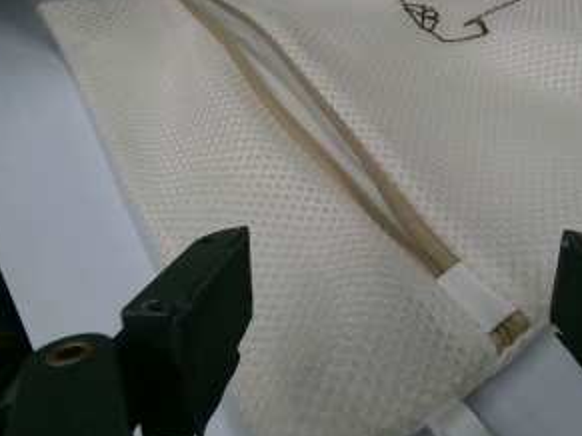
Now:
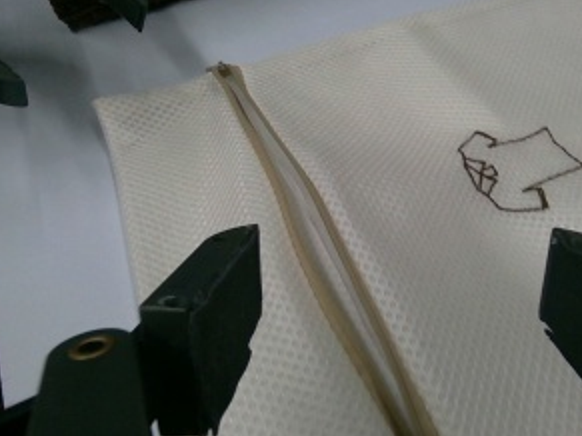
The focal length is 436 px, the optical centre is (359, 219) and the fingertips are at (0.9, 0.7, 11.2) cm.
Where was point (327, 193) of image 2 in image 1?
[286, 43]
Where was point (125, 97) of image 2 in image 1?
[69, 1]
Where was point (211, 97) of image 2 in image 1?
out of view
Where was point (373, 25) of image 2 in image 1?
out of view
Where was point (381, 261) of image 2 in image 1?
[346, 90]
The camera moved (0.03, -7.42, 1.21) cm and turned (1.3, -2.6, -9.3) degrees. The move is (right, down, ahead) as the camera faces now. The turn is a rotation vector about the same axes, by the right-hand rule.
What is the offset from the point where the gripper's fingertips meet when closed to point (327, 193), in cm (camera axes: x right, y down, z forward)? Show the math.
Same point in image 1: (286, 43)
Lens distortion: small
Corrected for the turn = (286, 43) rotated by (-1.3, 2.6, 9.3) degrees = (335, 47)
Shift in y = 47 − 193 = -146 px
Pixels from centre = 47 − 219 = -172 px
Depth = (focal length × move down − pixels from centre × move ahead) ÷ shift = (436 × (-7.42) − (-172) × 1.21) ÷ (-146) = (-3235.12 − (-208.12)) ÷ (-146) = -3027 ÷ (-146) = 20.7 cm
Right of the camera = (x − centre x) × depth ÷ focal length = (327 − 359) × 20.7 ÷ 436 = -1.5 cm
Down from the camera = (y − centre y) × depth ÷ focal length = (193 − 219) × 20.7 ÷ 436 = -1.2 cm
From the fingertips = (right, down, depth) − fingertips = (-1.5, -1.2, 20.7) − (0.9, 0.7, 11.2) = (-2.4, -1.9, 9.5) cm
Between the fingers? no
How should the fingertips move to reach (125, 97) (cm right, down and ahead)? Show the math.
Same point in image 1: (69, 1)
Lens distortion: small
Corrected for the turn = (69, 1) rotated by (-1.3, 2.6, 9.3) degrees = (136, -22)
Shift in y = -22 − 97 = -119 px
Pixels from centre = -22 − 219 = -241 px
Depth = (focal length × move down − pixels from centre × move ahead) ÷ shift = (436 × (-7.42) − (-241) × 1.21) ÷ (-119) = (-3235.12 − (-291.61)) ÷ (-119) = -2943.51 ÷ (-119) = 24.7 cm
Right of the camera = (x − centre x) × depth ÷ focal length = (125 − 359) × 24.7 ÷ 436 = -13.3 cm
Down from the camera = (y − centre y) × depth ÷ focal length = (97 − 219) × 24.7 ÷ 436 = -6.9 cm
From the fingertips = (right, down, depth) − fingertips = (-13.3, -6.9, 24.7) − (0.9, 0.7, 11.2) = (-14.2, -7.6, 13.5) cm
Between the fingers? no
